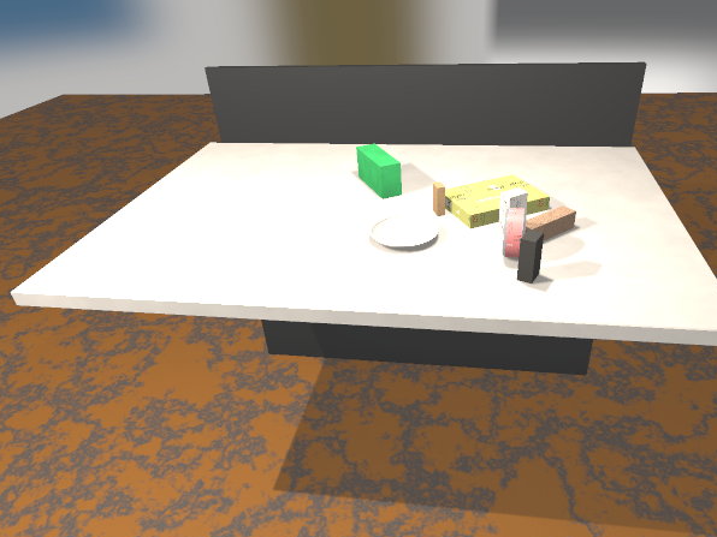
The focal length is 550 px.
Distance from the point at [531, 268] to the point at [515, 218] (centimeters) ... 9.5
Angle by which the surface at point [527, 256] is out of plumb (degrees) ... 1
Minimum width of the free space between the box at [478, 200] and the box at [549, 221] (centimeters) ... 5.7
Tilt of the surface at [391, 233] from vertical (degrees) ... 90
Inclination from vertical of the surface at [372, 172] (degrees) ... 0
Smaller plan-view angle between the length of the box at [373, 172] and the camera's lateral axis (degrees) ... 69
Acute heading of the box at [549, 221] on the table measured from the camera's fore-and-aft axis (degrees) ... 62
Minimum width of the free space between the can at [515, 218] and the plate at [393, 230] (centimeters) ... 12.2
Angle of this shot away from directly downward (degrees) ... 59
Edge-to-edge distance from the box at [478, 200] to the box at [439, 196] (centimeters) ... 1.1
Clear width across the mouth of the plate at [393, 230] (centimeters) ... 12.2
